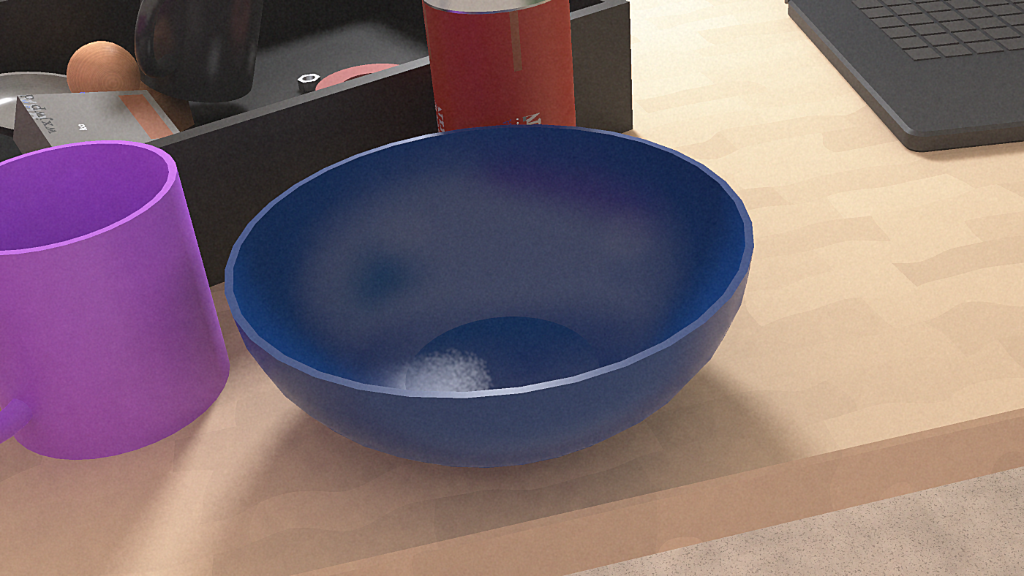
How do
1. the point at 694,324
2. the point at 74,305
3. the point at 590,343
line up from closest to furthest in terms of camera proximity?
the point at 694,324, the point at 74,305, the point at 590,343

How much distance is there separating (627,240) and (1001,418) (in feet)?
0.534

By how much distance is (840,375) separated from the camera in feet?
1.412

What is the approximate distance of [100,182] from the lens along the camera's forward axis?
1.501ft

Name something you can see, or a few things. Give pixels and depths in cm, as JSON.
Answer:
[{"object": "ball", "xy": [102, 69], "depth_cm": 61.3}, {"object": "nut", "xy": [309, 82], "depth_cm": 71.1}]

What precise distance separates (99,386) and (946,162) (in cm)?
42.2

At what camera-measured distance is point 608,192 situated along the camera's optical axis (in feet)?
1.579

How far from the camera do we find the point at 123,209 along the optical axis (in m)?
0.464

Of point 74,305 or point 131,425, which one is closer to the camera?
point 74,305

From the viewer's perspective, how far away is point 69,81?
620 mm

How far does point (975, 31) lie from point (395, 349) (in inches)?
17.44

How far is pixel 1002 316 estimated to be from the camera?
1.489ft

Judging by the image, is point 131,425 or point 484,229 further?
point 484,229

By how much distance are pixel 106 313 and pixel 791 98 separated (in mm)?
420

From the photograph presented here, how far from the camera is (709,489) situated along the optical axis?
1.270ft

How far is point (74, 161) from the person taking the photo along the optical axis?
1.481 ft

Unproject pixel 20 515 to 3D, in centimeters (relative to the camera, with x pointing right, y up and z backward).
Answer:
(-17.8, -8.3, -40.1)

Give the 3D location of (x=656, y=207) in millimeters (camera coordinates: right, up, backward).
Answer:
(61, 34, -466)
